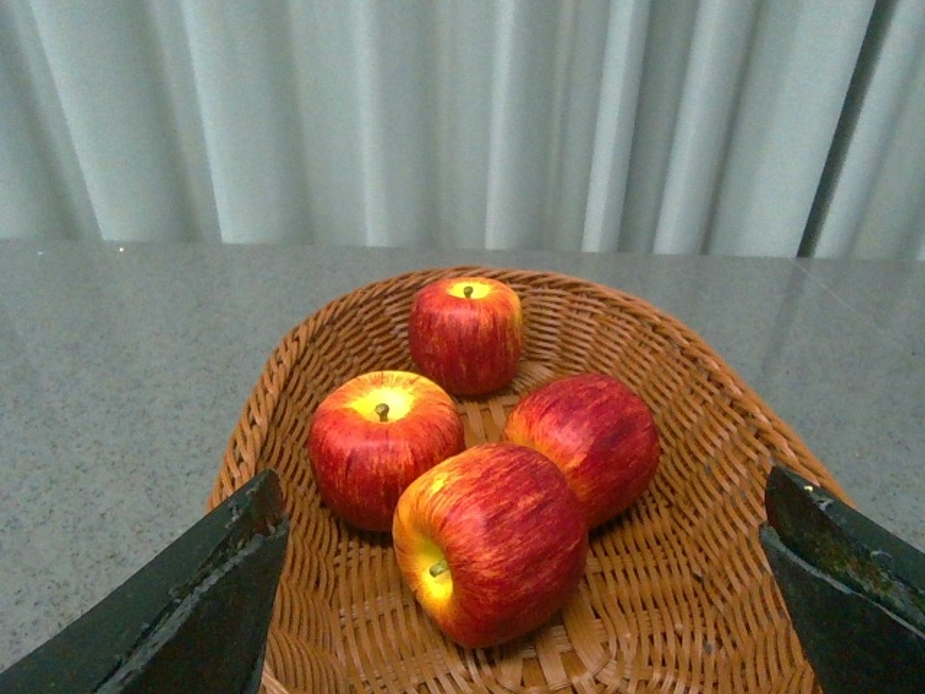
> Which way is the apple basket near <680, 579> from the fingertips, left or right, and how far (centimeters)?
8.6 centimeters right
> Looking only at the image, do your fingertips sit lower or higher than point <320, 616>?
higher
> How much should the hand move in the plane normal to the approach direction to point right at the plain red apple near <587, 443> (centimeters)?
4.3 centimeters right, 8.2 centimeters down
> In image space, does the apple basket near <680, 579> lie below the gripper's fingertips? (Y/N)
Y
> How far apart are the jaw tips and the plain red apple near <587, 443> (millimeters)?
about 146 millimeters
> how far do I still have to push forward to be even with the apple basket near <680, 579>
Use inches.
about 3.5 inches
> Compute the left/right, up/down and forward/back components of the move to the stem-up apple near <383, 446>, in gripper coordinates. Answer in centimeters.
4.1 centimeters left, 8.0 centimeters down, 10.8 centimeters forward
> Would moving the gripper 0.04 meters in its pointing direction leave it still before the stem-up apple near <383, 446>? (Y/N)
Y
